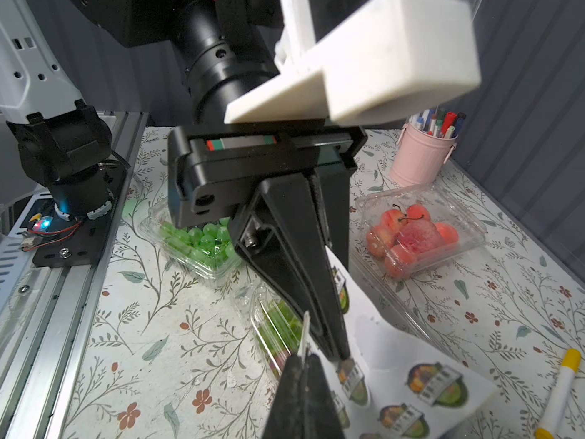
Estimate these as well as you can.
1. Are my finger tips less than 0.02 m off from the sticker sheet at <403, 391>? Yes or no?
No.
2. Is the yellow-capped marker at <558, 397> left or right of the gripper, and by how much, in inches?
Right: 11.1 in.
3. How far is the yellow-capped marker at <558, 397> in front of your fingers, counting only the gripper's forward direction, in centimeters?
13.4 cm.
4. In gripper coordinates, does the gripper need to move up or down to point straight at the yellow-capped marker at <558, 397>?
Down.
